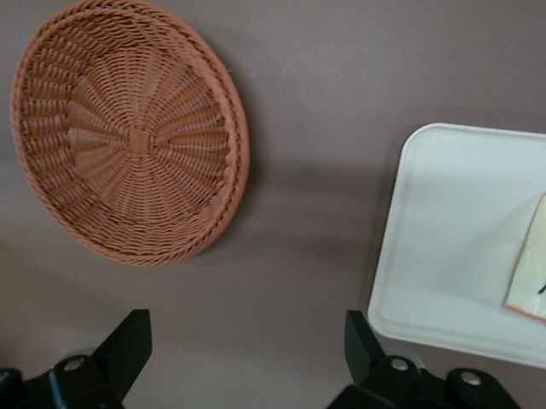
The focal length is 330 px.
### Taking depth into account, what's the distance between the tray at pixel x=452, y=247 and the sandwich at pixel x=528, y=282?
8.8 cm

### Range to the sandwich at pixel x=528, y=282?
The sandwich at pixel x=528, y=282 sits about 36.8 cm away.

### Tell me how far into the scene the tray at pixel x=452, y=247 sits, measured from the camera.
Around 38.0 cm.

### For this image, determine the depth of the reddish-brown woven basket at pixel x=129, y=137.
40.9 cm from the camera.

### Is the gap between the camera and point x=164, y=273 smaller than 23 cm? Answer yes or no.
No

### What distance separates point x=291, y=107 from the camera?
Roughly 37.3 cm.

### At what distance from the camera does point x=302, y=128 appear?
37.7 cm.

